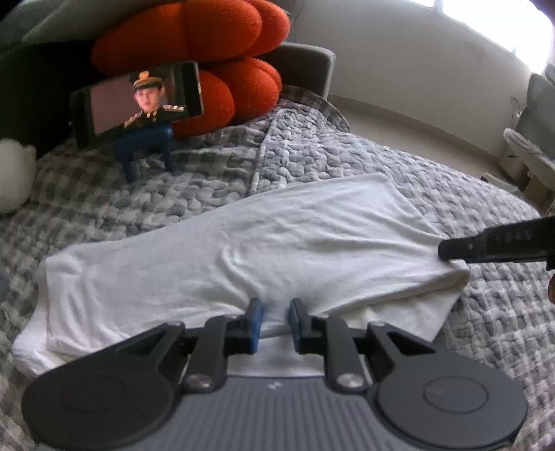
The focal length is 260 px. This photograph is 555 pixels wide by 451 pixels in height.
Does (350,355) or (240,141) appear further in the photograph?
(240,141)

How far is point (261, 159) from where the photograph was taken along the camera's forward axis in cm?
29.0

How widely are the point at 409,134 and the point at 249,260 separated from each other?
6.494 feet

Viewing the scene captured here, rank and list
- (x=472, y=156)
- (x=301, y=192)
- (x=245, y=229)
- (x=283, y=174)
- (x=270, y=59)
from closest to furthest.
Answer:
1. (x=245, y=229)
2. (x=301, y=192)
3. (x=283, y=174)
4. (x=270, y=59)
5. (x=472, y=156)

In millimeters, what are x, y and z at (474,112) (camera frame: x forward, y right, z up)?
(1464, 1665, 1090)

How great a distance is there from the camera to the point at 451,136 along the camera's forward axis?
1.70 m

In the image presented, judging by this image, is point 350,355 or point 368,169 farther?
point 368,169

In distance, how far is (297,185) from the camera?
0.816 feet

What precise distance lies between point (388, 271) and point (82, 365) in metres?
0.20

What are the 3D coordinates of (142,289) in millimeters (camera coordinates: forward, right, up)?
(171, -97, -34)

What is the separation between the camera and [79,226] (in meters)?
0.22

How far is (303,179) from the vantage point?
274 mm

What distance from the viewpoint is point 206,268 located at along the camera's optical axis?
0.19 m

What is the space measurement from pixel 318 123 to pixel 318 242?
36.0cm

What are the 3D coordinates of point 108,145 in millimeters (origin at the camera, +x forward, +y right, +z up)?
(306, -244, 144)

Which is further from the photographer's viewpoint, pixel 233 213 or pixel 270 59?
pixel 270 59

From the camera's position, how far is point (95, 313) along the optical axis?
0.500 ft

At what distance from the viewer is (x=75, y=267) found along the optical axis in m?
0.17

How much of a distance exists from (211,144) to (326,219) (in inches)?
8.78

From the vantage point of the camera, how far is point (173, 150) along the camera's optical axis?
0.33m

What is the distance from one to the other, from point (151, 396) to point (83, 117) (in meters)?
0.32

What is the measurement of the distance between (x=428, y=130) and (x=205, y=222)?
2.23 meters

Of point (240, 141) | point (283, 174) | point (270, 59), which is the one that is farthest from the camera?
point (270, 59)
